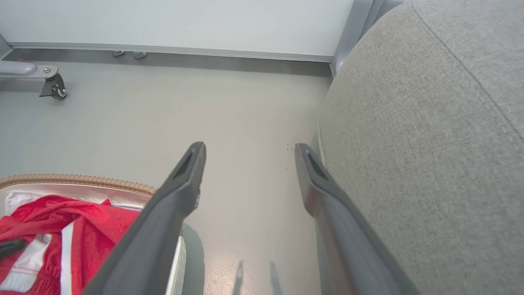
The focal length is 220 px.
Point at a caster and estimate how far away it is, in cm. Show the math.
Location: (54, 89)
Endpoints: (52, 97), (56, 73)
Apparent size = sqrt((56 - 52)^2 + (97 - 73)^2) = 24 px
Actual size ≈ 6.2 cm
Depth = focal length * actual size / apparent size = 220 * 6.2 / 24 = 56.8 cm
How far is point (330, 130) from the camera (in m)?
0.33
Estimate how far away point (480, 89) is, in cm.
15.1
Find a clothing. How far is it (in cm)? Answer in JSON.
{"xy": [72, 230], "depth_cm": 24.3}
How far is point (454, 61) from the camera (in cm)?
17.3
